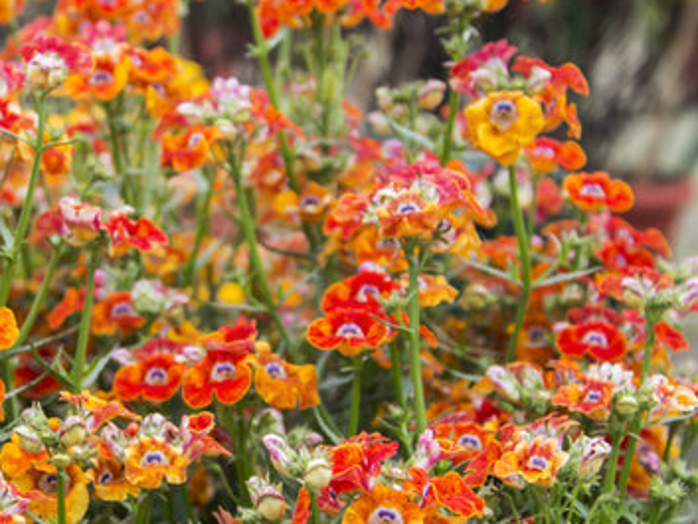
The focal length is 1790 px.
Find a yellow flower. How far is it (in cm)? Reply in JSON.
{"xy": [505, 123], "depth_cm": 57.5}
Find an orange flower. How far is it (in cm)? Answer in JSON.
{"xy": [349, 331], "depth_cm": 55.9}
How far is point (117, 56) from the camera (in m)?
0.63
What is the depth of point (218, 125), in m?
0.60
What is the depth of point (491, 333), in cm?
67.7
